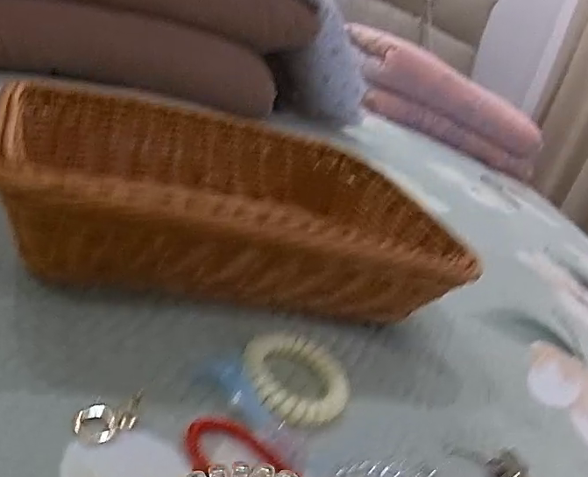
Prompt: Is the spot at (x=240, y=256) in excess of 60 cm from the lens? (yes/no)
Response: no

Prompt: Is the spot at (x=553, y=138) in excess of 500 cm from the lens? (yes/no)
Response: no

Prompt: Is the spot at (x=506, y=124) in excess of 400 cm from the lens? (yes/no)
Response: no

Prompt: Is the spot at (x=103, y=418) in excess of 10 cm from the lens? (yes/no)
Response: yes

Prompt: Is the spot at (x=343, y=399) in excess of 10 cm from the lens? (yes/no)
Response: yes

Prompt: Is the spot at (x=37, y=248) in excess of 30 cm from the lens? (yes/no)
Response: no

